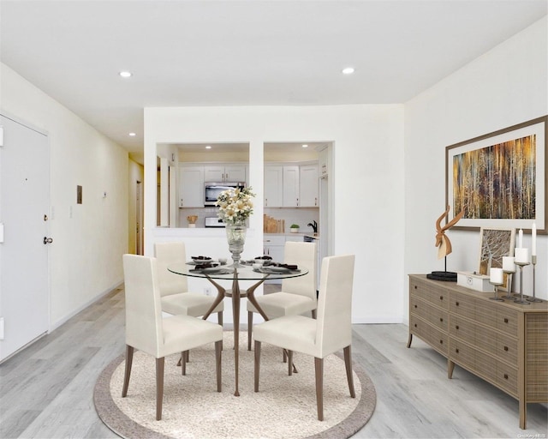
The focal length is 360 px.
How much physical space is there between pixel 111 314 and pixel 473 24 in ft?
15.3

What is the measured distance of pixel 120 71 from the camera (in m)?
3.12

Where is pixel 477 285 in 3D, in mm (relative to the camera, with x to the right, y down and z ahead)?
(1467, 479, 2568)

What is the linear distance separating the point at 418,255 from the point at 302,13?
107 inches

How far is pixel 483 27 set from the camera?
2.45 metres

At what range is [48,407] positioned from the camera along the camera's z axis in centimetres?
222

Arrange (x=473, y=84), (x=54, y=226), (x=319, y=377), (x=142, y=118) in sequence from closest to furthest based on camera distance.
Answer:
(x=319, y=377) → (x=473, y=84) → (x=54, y=226) → (x=142, y=118)

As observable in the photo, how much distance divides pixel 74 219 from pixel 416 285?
3988 millimetres

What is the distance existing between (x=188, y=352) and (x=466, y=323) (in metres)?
2.20

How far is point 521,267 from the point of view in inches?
87.4

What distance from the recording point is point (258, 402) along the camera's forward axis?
2316 millimetres

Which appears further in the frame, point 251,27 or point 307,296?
point 307,296

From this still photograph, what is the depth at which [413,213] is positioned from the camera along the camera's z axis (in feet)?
13.1

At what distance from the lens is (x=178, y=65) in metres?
3.03

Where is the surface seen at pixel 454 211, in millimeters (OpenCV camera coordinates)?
(1653, -75, 3266)

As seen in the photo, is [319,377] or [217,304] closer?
[319,377]

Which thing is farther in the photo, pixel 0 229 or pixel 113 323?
pixel 113 323

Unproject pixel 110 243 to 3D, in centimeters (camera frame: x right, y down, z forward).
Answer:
(-271, 41, 591)

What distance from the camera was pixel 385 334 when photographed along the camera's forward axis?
374 centimetres

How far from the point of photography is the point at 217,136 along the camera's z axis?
13.6 ft

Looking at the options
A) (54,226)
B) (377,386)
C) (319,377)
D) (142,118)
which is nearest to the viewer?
(319,377)

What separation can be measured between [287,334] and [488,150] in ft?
7.01

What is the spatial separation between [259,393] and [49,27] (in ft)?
9.37
